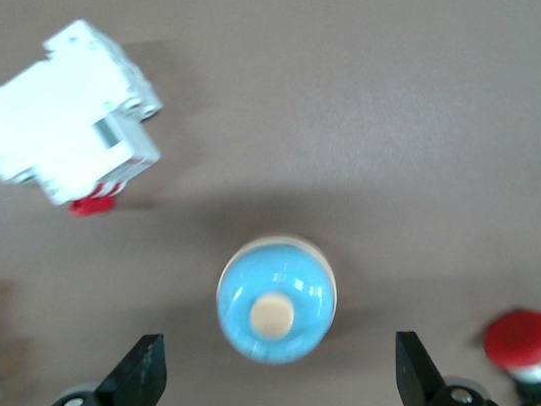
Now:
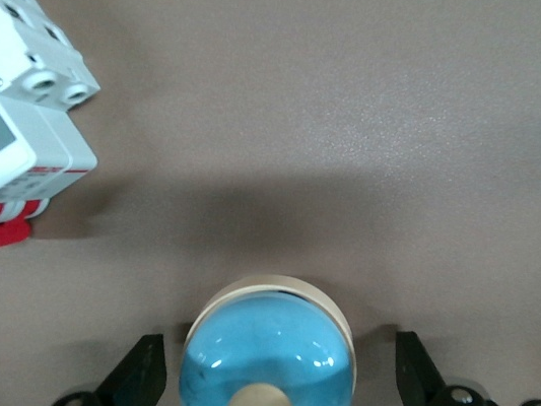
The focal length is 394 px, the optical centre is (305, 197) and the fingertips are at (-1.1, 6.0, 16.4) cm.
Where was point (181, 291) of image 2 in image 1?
[216, 246]
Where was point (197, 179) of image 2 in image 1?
[228, 168]
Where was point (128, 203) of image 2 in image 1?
[179, 185]
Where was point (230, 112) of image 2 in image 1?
[251, 122]
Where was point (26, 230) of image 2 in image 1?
[112, 203]
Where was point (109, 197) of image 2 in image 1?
[166, 181]
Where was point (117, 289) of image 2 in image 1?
[170, 247]
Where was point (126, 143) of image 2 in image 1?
[179, 144]
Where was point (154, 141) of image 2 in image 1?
[199, 142]
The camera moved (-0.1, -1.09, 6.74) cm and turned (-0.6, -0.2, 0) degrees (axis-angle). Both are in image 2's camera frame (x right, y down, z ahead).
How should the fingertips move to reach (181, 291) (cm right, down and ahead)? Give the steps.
Same point in image 1: (216, 246)
Lens distortion: small
Without the rotation = (216, 246) rotated by (0.6, 0.2, 0) degrees = (218, 242)
Parallax in y = 242 - 291 = -49 px
Pixels from centre = 242 - 197 = 45 px
Depth = (focal length * move down - pixels from centre * move ahead) / parallax = (394 * (-1.09) - 45 * 6.74) / (-49) = (-429.46 - 303.3) / (-49) = -732.76 / (-49) = 15.0 cm
Right of the camera = (x - centre x) * depth / focal length = (181 - 305) * 15.0 / 394 = -4.7 cm
Down from the camera = (y - centre y) * depth / focal length = (291 - 197) * 15.0 / 394 = 3.6 cm
From the fingertips = (right, down, depth) - fingertips = (-4.7, 3.6, 15.0) - (-1.1, 6.0, 16.4) = (-3.6, -2.4, -1.4) cm
If I closed now, would that point be between the fingertips? no
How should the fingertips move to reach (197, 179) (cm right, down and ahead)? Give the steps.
Same point in image 1: (228, 168)
Lens distortion: small
Without the rotation = (228, 168) rotated by (0.6, 0.2, 0) degrees = (229, 164)
Parallax in x = 229 - 197 = 32 px
Pixels from centre = 229 - 305 = -76 px
Depth = (focal length * move right - pixels from centre * move ahead) / parallax = (394 * (-0.1) - (-76) * 6.74) / 32 = (-39.4 - (-512.24)) / 32 = 472.84 / 32 = 14.8 cm
Right of the camera = (x - centre x) * depth / focal length = (197 - 305) * 14.8 / 394 = -4.1 cm
Down from the camera = (y - centre y) * depth / focal length = (179 - 197) * 14.8 / 394 = -0.7 cm
From the fingertips = (right, down, depth) - fingertips = (-4.1, -0.7, 14.8) - (-1.1, 6.0, 16.4) = (-3.0, -6.7, -1.6) cm
If I closed now, would that point be between the fingertips? no
